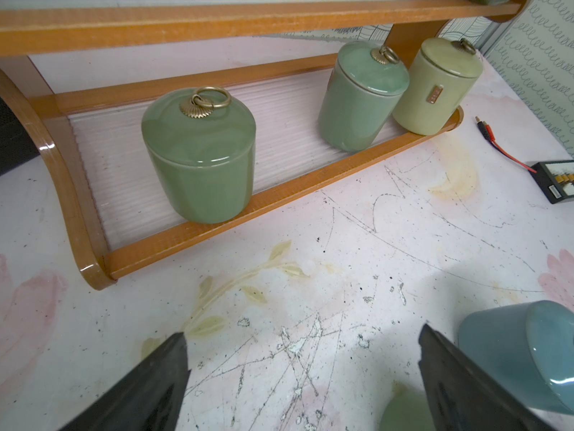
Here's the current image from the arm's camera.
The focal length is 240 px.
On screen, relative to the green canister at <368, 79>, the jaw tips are lower.
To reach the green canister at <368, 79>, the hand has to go right.
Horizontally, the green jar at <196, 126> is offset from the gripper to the left.
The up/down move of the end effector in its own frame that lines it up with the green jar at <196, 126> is 6.2 cm up.
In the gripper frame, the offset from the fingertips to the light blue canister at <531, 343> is 17.2 cm to the right, 8.0 cm down and 5.8 cm forward.
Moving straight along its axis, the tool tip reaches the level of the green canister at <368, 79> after 19.9 cm.
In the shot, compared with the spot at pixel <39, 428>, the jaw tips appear higher.
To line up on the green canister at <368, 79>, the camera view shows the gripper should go up.
